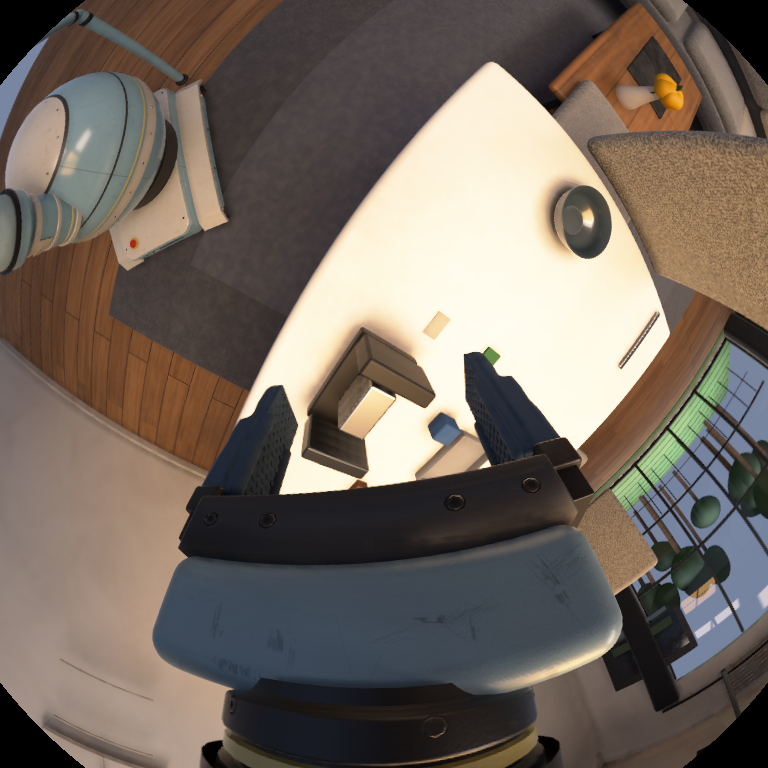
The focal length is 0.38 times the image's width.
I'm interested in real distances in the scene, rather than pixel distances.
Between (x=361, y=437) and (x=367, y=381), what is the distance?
0.322 ft

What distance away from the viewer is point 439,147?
358mm

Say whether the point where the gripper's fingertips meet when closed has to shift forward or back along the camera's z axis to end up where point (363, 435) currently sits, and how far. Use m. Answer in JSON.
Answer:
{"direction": "forward", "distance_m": 0.325}

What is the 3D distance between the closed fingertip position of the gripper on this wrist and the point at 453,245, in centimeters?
40.2

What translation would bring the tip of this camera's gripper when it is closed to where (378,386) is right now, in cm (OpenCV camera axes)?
(-0.4, 0.0, 28.6)

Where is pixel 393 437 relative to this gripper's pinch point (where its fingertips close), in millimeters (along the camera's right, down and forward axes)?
(26, 117, 505)

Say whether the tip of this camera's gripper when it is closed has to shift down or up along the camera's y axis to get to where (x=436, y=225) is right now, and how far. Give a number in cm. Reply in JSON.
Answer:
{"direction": "up", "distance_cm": 26.6}

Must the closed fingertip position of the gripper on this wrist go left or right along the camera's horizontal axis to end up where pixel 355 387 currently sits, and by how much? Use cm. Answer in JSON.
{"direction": "left", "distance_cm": 4.3}

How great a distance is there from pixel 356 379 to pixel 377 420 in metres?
0.082

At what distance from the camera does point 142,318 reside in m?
1.052

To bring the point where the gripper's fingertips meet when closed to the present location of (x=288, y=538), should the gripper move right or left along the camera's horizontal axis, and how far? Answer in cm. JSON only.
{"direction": "left", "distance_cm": 1.6}

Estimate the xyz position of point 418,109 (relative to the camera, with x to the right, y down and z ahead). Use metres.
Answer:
(0.135, -1.075, 0.785)

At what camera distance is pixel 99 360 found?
3.652ft

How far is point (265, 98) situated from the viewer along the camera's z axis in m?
0.677

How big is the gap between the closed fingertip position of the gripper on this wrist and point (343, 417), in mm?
324

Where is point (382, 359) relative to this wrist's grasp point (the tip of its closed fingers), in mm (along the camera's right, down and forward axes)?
(2, -38, 248)

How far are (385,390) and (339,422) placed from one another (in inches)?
3.80

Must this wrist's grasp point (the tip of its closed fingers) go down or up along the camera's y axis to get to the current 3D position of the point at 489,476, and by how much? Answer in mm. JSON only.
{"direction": "down", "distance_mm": 17}

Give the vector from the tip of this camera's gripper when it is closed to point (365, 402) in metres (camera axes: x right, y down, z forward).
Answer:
(-0.024, 0.024, 0.290)

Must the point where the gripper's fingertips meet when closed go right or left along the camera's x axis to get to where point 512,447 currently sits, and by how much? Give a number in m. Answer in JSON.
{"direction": "right", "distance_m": 0.044}
